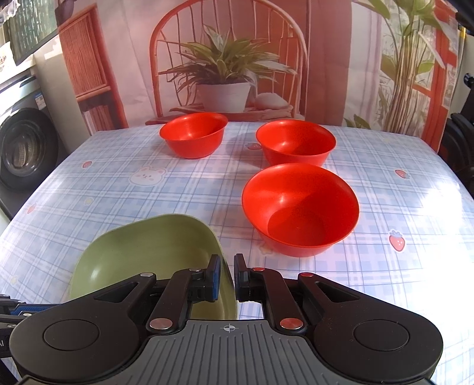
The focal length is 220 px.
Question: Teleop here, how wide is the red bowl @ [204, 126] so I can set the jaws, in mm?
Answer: It measures about 94 millimeters.

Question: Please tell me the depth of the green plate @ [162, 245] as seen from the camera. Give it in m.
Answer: Close to 0.199 meters.

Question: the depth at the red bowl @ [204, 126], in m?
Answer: About 0.406 meters from the camera.

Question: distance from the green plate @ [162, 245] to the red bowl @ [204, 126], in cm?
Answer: Best guess: 28.0 centimeters.

